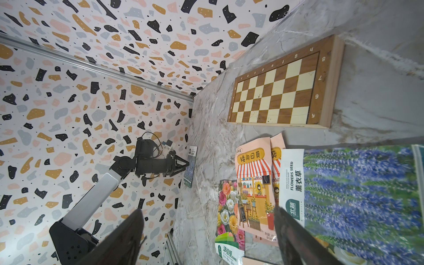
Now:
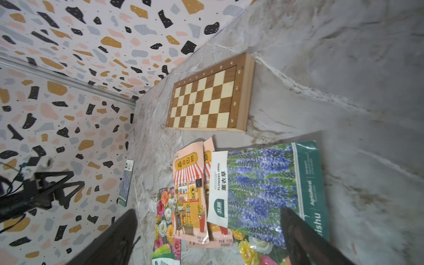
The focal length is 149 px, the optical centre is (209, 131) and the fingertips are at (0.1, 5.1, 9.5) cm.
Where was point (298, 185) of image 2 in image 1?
[421, 200]
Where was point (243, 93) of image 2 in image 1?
[329, 84]
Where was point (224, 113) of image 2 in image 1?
[301, 108]
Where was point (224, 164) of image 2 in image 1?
[299, 163]
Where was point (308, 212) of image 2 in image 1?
out of view
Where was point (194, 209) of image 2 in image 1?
[261, 205]
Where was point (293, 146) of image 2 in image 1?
[414, 149]
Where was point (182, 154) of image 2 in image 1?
[246, 149]
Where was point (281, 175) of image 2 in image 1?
[391, 185]
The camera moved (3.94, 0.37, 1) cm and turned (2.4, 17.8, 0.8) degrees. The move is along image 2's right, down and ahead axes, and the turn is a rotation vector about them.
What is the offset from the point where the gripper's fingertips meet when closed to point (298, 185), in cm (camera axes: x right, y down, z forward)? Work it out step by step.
In image 1: (421, 200)
Lens distortion: small
With the camera's turn undone = (421, 200) rotated by (-2.4, -17.8, -0.8) degrees = (324, 185)
Disparity in x = 324 - 298 = 26 px
Pixels from centre = 324 - 209 = 115 px
Depth = (focal length * move right - pixels from centre * move ahead) / disparity = (149 * 3.94 - 115 * 1) / 26 = (587.06 - 115) / 26 = 472.06 / 26 = 18.2 cm
Right of the camera ~ 10.9 cm
Down from the camera ~ 6.2 cm
From the fingertips = (right, down, depth) - fingertips = (10.9, 6.2, 18.2) - (0.1, 5.1, 9.5) = (10.8, 1.1, 8.7) cm
Is that point where the fingertips would close? no
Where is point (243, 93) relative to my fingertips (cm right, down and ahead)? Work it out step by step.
In image 1: (329, 84)
Lens distortion: small
With the camera's turn undone = (329, 84) rotated by (-2.4, -17.8, -0.8) degrees = (265, 97)
Disparity in x = 265 - 243 = 22 px
Pixels from centre = 265 - 209 = 56 px
Depth = (focal length * move right - pixels from centre * move ahead) / disparity = (149 * 3.94 - 56 * 1) / 22 = (587.06 - 56) / 22 = 531.06 / 22 = 24.1 cm
Right of the camera ~ 5.6 cm
Down from the camera ~ -5.7 cm
From the fingertips = (right, down, depth) - fingertips = (5.6, -5.7, 24.1) - (0.1, 5.1, 9.5) = (5.5, -10.8, 14.6) cm
Is that point where the fingertips would close? no
